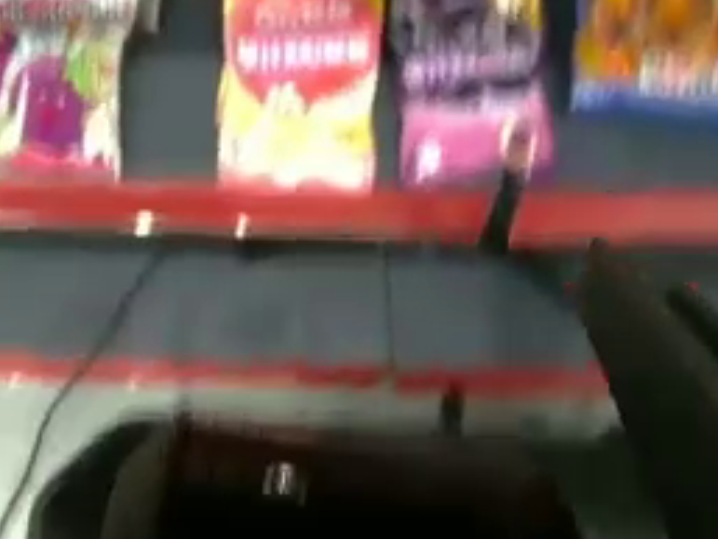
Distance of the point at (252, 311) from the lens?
102.9 cm
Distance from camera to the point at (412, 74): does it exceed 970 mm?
no
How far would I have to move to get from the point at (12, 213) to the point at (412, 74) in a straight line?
30.6 cm
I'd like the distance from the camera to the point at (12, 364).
95.8 cm
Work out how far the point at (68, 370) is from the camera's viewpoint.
97.5 cm
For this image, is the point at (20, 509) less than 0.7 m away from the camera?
no
